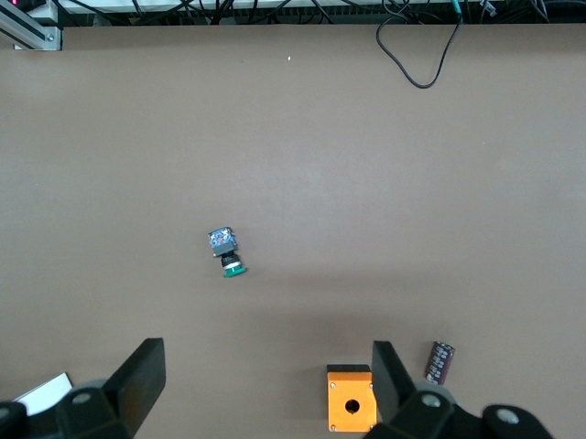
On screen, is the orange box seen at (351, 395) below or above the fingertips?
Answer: Below.
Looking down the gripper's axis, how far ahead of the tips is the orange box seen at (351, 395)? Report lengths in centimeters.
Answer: Roughly 34.0 centimeters.
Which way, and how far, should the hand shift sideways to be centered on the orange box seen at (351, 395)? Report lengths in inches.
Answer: Right: 3.9 inches.
